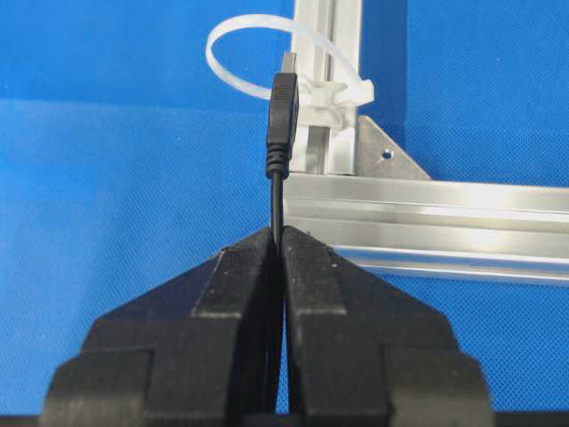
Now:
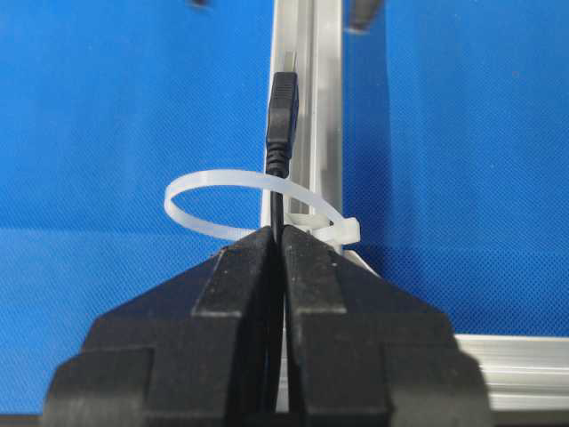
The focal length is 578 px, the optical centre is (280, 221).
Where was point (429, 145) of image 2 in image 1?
[441, 39]
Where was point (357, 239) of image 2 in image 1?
[372, 99]
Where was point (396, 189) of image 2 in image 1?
[409, 77]
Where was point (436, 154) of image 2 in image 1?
[447, 47]
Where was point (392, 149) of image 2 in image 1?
[407, 43]
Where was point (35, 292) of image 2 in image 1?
[86, 154]
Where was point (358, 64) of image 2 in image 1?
out of view
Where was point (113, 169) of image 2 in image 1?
[155, 55]
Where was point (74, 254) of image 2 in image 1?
[120, 125]
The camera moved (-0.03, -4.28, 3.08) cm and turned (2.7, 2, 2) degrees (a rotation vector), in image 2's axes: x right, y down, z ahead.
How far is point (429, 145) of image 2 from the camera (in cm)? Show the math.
In image 1: (441, 39)
Lens distortion: small
Without the rotation = (441, 39) rotated by (-2.7, -2, -2) degrees = (412, 65)
Shift in y = 65 - 145 = -80 px
Pixels from centre = 65 - 221 = -156 px
Depth = (focal length * move down - pixels from centre * move ahead) / shift = (578 * (-4.28) - (-156) * 3.08) / (-80) = (-2473.84 - (-480.48)) / (-80) = -1993.36 / (-80) = 24.9 cm
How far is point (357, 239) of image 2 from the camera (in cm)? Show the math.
In image 1: (372, 99)
Lens distortion: small
Without the rotation = (372, 99) rotated by (-2.7, -2, -2) degrees = (347, 125)
Shift in y = 125 - 239 = -114 px
Pixels from centre = 125 - 221 = -96 px
Depth = (focal length * move down - pixels from centre * move ahead) / shift = (578 * (-4.28) - (-96) * 3.08) / (-114) = (-2473.84 - (-295.68)) / (-114) = -2178.16 / (-114) = 19.1 cm
